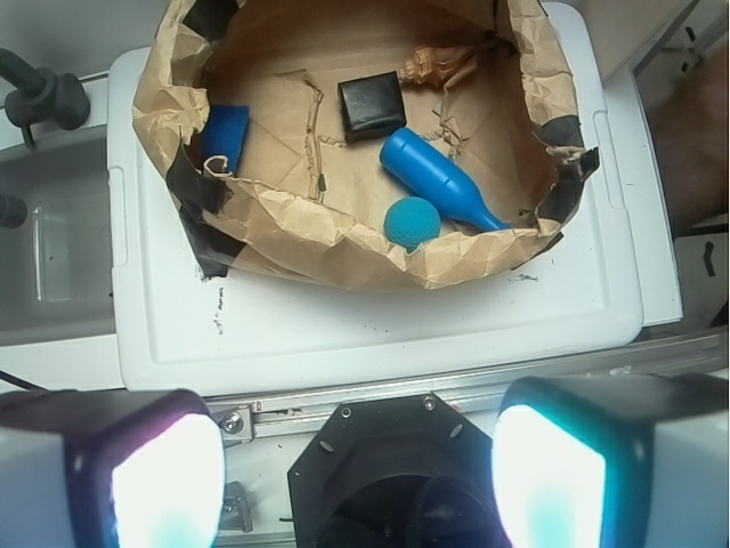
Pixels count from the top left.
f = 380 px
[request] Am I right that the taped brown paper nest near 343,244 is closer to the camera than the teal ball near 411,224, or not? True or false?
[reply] true
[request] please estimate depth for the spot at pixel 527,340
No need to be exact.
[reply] 29 centimetres from the camera.
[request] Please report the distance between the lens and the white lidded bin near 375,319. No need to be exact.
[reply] Roughly 29 centimetres.
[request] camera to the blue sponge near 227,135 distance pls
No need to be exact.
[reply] Close to 28 centimetres.
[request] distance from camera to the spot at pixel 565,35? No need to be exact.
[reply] It's roughly 31 centimetres from the lens.
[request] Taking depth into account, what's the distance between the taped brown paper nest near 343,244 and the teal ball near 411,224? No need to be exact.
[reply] It's about 10 centimetres.
